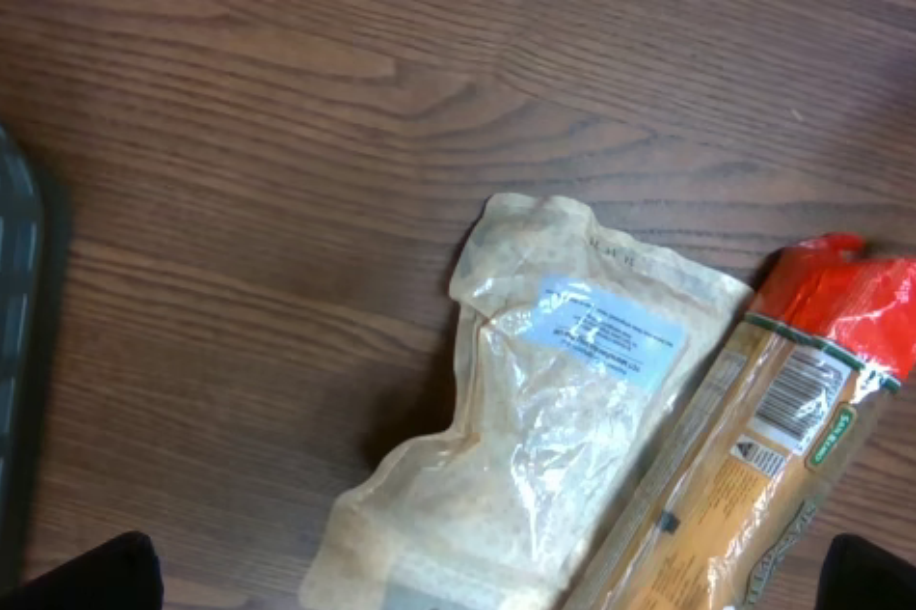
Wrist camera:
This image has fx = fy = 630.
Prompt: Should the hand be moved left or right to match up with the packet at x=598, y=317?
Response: Right.

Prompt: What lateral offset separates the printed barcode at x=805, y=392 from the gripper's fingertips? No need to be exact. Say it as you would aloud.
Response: Right: fourteen centimetres.

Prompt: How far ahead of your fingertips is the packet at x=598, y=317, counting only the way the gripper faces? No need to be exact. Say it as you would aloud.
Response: Nineteen centimetres.

